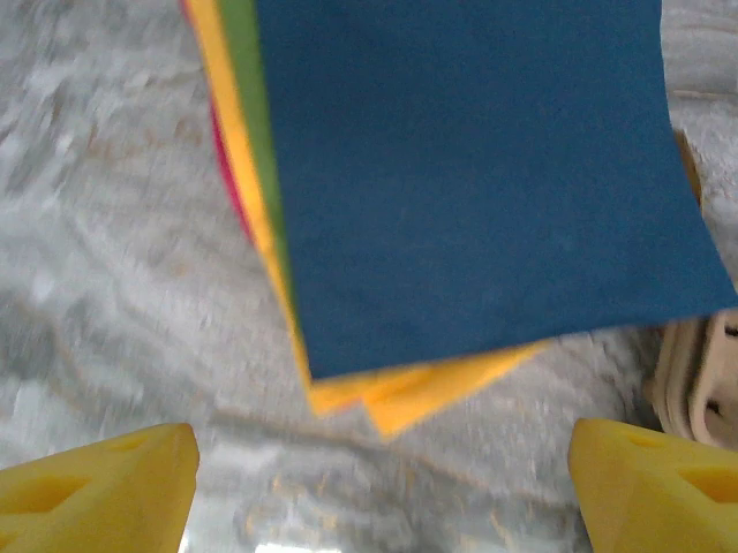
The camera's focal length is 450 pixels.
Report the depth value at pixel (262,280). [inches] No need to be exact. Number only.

10

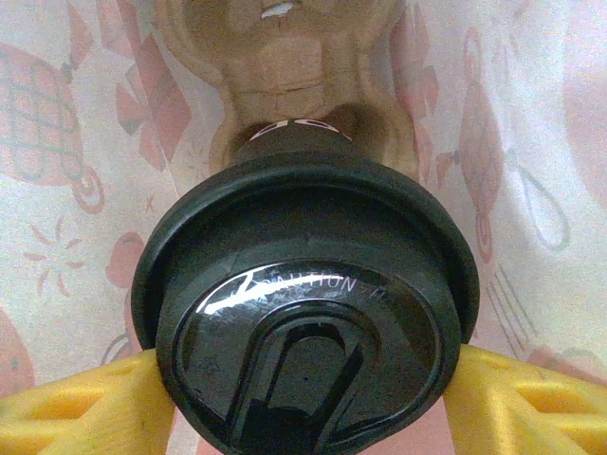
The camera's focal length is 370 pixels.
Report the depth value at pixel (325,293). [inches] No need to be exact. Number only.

3

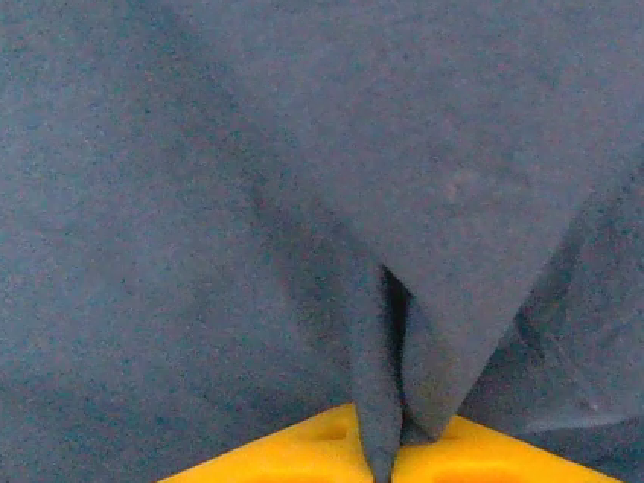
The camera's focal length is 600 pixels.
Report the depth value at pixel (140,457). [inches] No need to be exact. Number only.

4

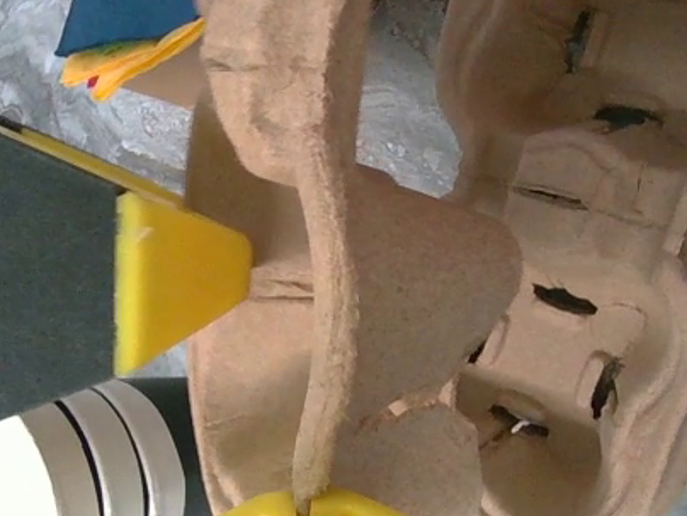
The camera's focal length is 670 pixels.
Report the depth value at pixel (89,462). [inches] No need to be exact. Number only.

8

